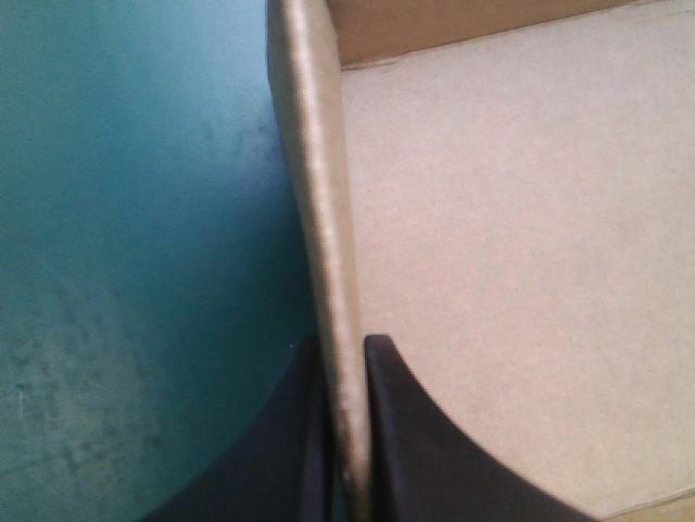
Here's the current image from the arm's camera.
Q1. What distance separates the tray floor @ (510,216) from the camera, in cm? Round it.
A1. 19

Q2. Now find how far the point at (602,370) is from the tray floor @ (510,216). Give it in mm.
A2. 66

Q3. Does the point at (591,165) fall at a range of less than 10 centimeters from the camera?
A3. No

